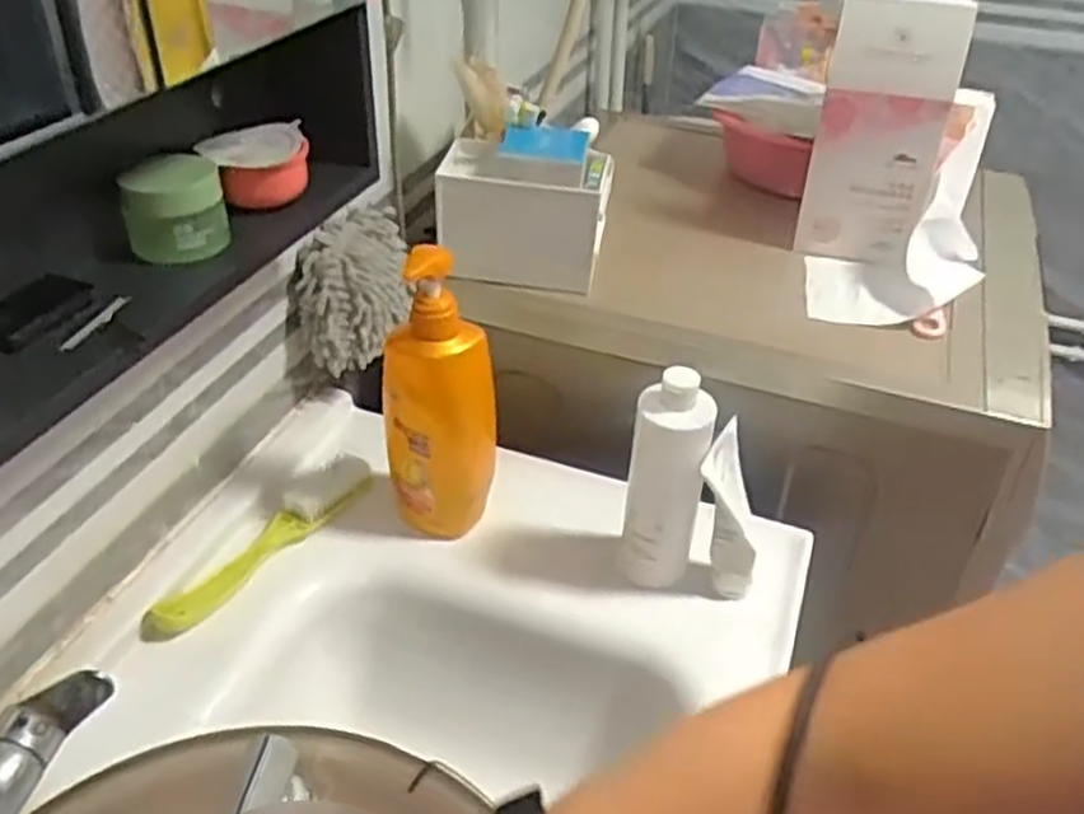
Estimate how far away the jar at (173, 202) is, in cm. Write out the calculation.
Edge pixels: (120, 208), (226, 208)
Physical span ≈ 7.0 cm
Span in pixels = 226 − 120 = 106 px
Focal length ≈ 920 px
Distance = focal length × physical span / span in pixels = 920 × 7.0 / 106 = 60.8 cm
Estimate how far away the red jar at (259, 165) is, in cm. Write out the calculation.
Edge pixels: (193, 149), (310, 149)
Physical span ≈ 8.3 cm
Span in pixels = 310 − 193 = 117 px
Distance = focal length × physical span / span in pixels = 920 × 8.3 / 117 = 65.3 cm
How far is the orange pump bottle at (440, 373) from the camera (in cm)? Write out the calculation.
Edge pixels: (438, 244), (436, 537)
Physical span ≈ 23.8 cm
Span in pixels = √((438 − 436)² + (537 − 244)²) = 293 px
Distance = focal length × physical span / span in pixels = 920 × 23.8 / 293 = 74.7 cm
